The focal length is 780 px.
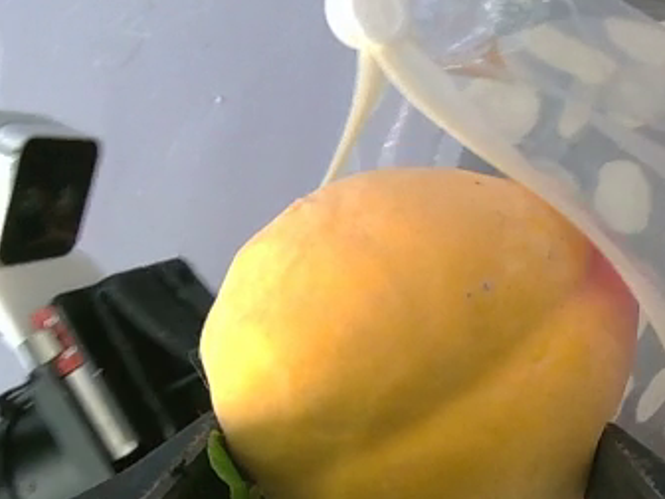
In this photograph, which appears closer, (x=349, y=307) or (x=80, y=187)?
(x=349, y=307)

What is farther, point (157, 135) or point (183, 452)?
point (157, 135)

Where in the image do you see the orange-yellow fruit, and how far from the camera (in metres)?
(412, 367), 0.113 metres

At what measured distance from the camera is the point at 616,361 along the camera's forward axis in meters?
0.12

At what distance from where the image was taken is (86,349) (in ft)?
0.77

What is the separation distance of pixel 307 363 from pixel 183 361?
5.30 inches

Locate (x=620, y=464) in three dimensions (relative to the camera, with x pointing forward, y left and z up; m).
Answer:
(0.110, -0.043, -0.032)

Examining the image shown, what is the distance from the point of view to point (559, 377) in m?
0.12

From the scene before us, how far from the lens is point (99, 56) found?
21.19 inches

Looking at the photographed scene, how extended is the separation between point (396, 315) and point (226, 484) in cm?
3.8

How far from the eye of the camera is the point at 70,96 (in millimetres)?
541

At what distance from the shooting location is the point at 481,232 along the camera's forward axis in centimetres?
12.3

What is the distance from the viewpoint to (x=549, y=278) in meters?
0.12

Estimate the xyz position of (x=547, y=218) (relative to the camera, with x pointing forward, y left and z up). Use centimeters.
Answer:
(12.8, -3.6, 0.5)

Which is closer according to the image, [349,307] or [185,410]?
[349,307]

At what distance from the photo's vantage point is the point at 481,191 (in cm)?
13.0

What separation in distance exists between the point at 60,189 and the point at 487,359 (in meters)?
0.18

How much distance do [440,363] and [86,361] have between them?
0.15m
